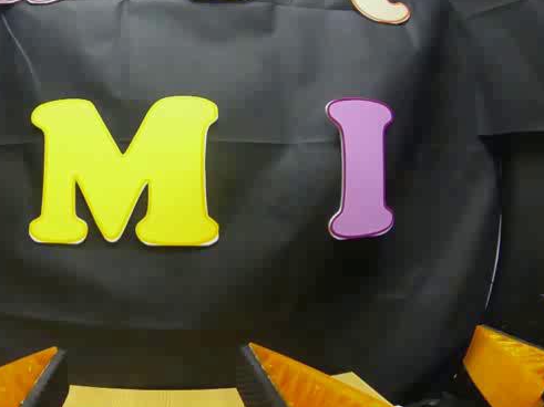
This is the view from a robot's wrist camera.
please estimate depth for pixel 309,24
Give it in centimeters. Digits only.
61.3
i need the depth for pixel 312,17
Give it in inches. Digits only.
24.2
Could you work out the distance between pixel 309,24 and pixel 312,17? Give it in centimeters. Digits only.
2.6
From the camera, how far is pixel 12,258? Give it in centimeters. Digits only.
46.3
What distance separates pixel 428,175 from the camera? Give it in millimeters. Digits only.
705
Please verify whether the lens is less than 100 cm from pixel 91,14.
yes
